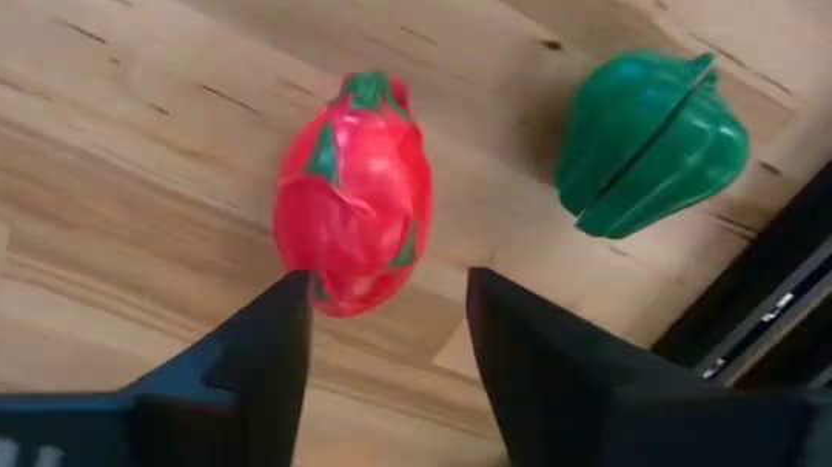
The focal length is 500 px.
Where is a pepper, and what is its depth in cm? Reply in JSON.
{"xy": [649, 151], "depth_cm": 13.7}
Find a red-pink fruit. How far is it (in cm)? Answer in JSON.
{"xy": [355, 215], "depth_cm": 12.0}
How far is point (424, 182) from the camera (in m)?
0.131
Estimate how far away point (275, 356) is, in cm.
7.2
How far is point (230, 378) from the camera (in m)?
0.061
